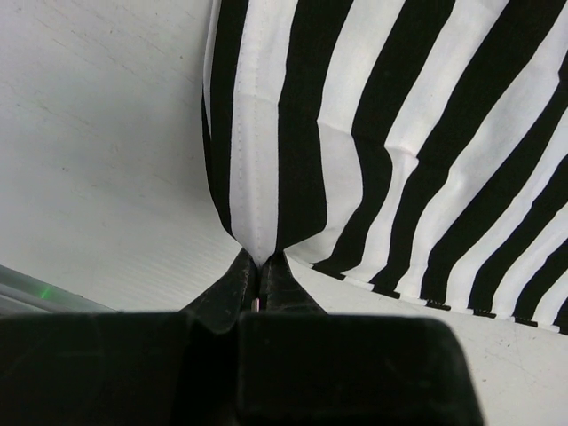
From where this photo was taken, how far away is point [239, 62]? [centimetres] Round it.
Approximately 14 centimetres
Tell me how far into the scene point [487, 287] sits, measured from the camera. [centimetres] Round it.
Approximately 21 centimetres
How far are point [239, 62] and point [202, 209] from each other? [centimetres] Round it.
Approximately 7 centimetres
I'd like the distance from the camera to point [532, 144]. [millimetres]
Approximately 169 millimetres
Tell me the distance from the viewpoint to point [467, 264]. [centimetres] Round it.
Approximately 20 centimetres
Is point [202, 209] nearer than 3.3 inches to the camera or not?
No
